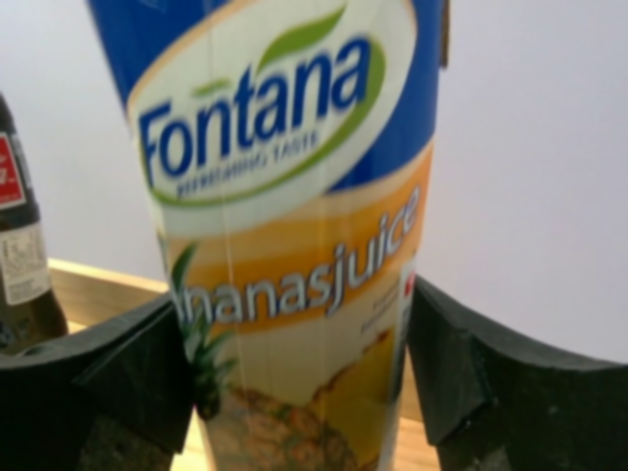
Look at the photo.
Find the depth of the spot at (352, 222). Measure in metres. 0.077
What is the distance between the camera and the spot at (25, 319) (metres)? 0.263
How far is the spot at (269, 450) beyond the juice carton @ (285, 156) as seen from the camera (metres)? 0.029
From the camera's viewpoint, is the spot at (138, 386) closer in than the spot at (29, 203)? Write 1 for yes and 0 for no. 1
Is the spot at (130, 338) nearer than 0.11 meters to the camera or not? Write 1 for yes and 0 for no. 1
